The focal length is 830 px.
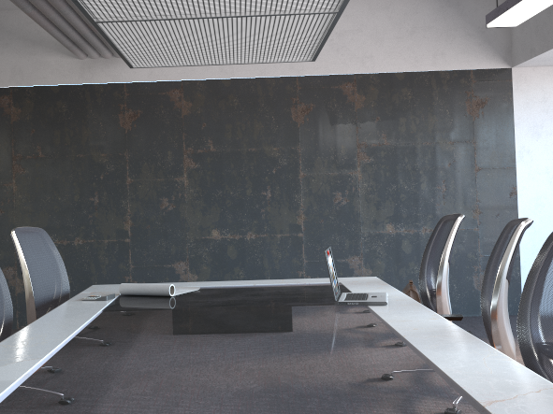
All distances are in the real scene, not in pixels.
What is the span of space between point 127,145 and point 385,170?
2692 mm

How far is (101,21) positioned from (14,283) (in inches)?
190

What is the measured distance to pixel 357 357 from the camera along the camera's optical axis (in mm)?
2951

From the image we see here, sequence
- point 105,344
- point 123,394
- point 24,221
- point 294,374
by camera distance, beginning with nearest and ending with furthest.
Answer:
point 123,394 < point 294,374 < point 105,344 < point 24,221

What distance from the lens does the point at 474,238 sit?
873 centimetres

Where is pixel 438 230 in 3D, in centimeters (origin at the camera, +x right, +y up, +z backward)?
(101, -14, -533)

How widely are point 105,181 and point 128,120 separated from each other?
0.69 m

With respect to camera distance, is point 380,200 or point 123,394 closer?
point 123,394

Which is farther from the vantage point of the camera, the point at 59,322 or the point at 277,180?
the point at 277,180

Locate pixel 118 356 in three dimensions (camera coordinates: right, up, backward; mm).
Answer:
(-583, -551, -3046)

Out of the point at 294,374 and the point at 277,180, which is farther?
the point at 277,180

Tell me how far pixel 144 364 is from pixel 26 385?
45cm

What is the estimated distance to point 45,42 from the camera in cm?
849

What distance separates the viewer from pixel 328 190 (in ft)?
28.4

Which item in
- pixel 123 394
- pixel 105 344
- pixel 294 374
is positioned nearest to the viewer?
pixel 123 394

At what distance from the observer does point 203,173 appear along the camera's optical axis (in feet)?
28.2

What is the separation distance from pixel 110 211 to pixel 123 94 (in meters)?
1.23

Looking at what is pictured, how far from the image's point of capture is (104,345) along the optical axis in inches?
129

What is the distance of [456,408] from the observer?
2249 mm

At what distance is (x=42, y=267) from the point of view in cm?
518

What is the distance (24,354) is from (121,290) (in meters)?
1.83

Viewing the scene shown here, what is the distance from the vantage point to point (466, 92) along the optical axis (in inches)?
343

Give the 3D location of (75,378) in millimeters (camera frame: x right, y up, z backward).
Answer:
(-658, -560, -2697)
